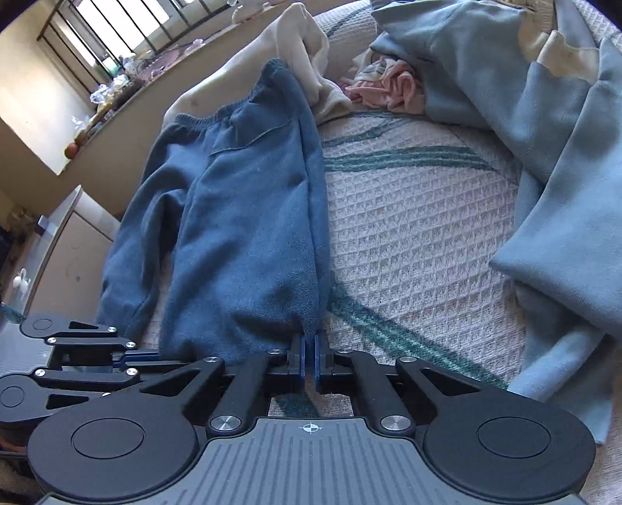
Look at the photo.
What distance separates the cream garment located at x=299, y=42 from the camera? (Unit: centimetres)
26.1 centimeters
So how far is the sweatpants located at x=248, y=217 from the surface at x=476, y=261? (Unit: centimetres)
16.3 centimeters
Which one's further back, the sweatpants located at x=248, y=217 or the waffle-weave bedspread located at x=419, y=241?
the sweatpants
